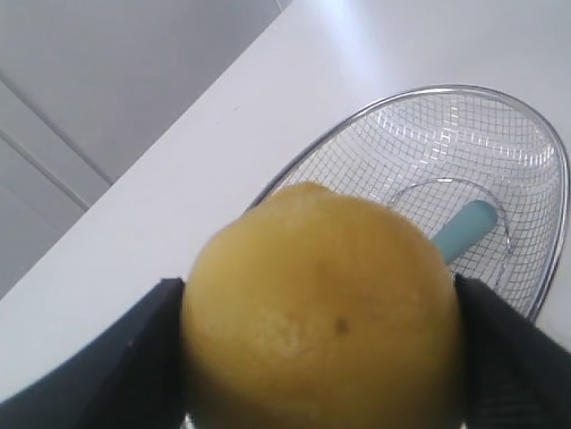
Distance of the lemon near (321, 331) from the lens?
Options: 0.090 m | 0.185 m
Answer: 0.090 m
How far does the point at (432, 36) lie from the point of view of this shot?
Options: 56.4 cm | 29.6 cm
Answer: 56.4 cm
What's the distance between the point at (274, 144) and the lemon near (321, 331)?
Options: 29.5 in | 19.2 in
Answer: 19.2 in
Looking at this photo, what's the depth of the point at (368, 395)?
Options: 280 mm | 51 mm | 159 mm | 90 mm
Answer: 90 mm
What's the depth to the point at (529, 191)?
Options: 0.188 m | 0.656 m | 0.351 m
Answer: 0.351 m
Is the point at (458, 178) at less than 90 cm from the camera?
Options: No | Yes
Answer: Yes
